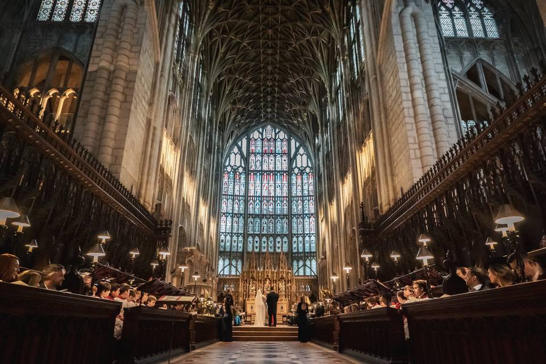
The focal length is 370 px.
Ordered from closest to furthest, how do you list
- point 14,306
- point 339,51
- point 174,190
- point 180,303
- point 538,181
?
1. point 14,306
2. point 538,181
3. point 180,303
4. point 174,190
5. point 339,51

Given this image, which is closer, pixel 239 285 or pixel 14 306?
pixel 14 306

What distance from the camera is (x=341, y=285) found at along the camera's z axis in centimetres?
2228

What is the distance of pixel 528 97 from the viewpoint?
19.3 ft

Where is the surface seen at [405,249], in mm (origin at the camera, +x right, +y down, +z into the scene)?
(3820, 1939, 10602)

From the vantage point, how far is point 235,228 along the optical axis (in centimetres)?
3925

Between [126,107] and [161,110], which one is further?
[161,110]

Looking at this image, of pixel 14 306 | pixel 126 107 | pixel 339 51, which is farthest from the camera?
pixel 339 51

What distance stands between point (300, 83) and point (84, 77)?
78.8 ft

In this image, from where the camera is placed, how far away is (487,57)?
15266 millimetres

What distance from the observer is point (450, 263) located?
4309 millimetres

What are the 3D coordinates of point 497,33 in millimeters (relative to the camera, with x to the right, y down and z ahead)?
(9713, -6422, 15914)

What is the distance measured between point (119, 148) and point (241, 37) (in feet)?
68.0

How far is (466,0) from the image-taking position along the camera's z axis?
53.9 ft

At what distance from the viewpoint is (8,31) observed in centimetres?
1518

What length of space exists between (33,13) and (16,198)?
13431 millimetres

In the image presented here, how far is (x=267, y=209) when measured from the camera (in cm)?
4009

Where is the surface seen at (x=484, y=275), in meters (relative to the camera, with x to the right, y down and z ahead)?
(2.47, 1.09, 4.30)

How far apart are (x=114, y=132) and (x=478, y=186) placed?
10.2 m

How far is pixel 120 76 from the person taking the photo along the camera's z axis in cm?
1213

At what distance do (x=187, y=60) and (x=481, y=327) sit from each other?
21.5 metres

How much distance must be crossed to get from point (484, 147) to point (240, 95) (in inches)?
1206

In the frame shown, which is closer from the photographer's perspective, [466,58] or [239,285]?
[466,58]
